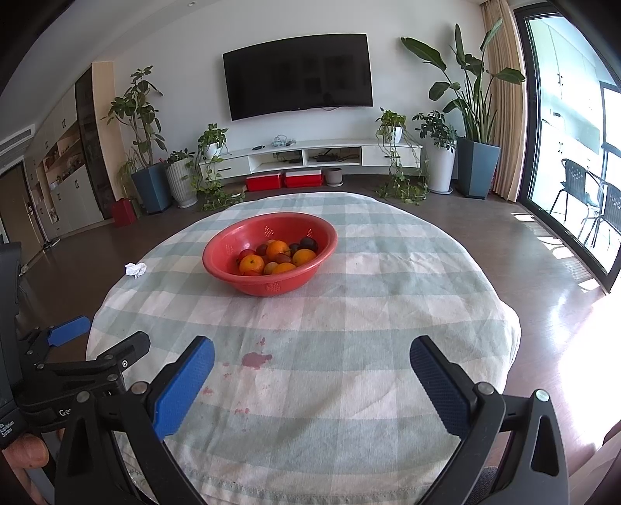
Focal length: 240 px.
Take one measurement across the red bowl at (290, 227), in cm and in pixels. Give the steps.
Real size ≈ 18.0 cm
Edge pixels: (205, 267), (337, 241)
Apparent size = √((337 - 205)² + (267 - 241)²) = 135 px
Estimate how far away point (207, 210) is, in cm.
202.4
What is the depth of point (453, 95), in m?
1.532
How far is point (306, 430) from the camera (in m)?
0.176
